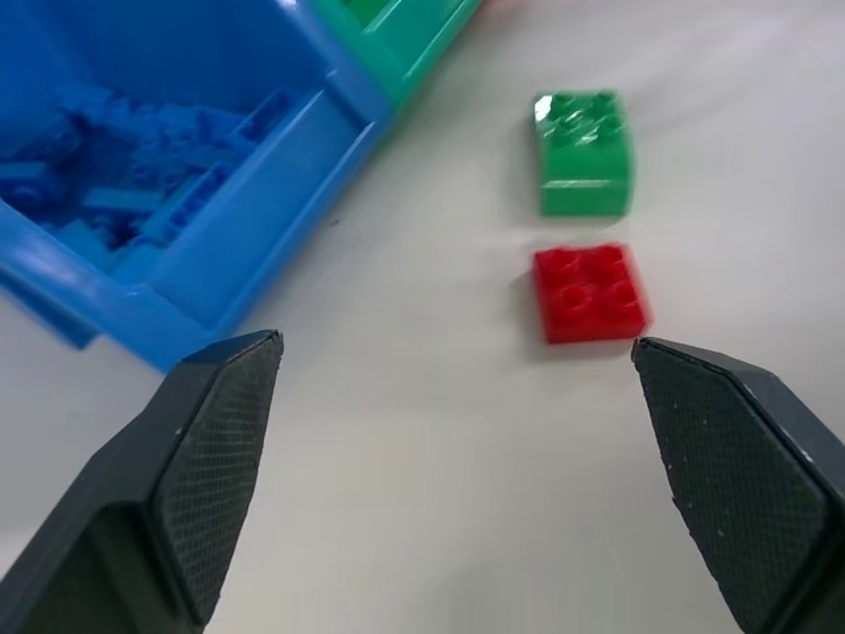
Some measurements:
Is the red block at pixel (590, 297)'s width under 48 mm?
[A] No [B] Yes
B
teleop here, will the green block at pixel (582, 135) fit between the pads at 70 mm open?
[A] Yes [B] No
A
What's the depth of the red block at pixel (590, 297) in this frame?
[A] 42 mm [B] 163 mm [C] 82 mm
B
